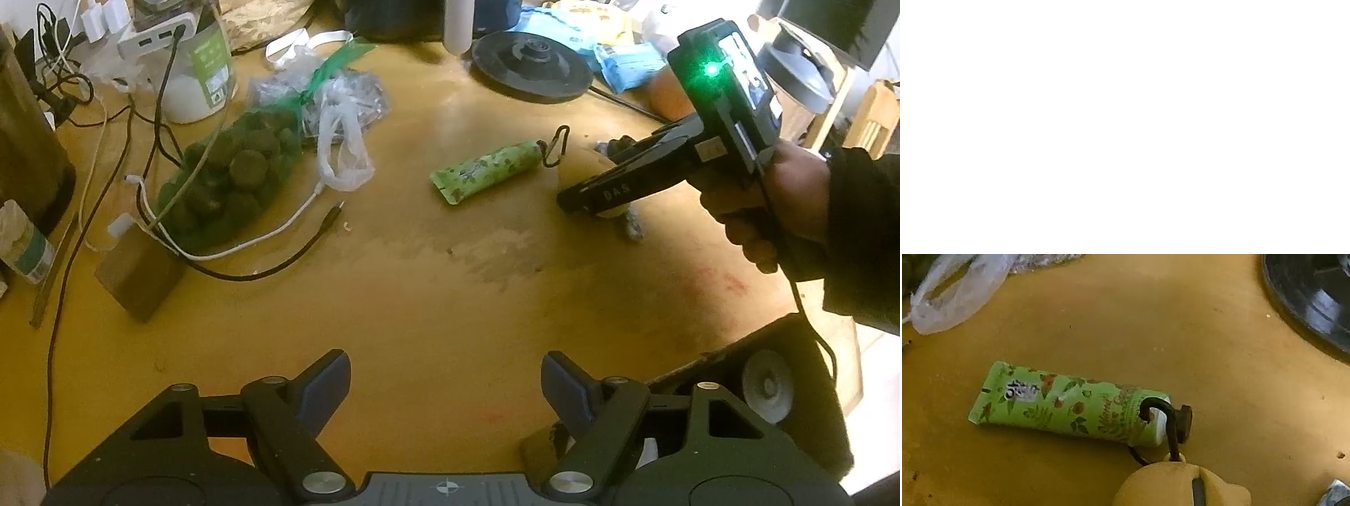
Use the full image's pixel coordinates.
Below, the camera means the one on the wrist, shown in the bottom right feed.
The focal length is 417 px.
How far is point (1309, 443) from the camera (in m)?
0.195
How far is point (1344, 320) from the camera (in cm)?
21.4
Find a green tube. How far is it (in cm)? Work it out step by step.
Location: (1063, 400)
Endpoints: (1066, 435), (1074, 376)
Apparent size = √((1074 − 1066)² + (435 − 376)²) = 60 px
Physical size ≈ 2.8 cm
Distance = focal length × physical size ÷ apparent size = 417 × 2.8 ÷ 60 = 19.5 cm
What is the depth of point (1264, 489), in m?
0.184
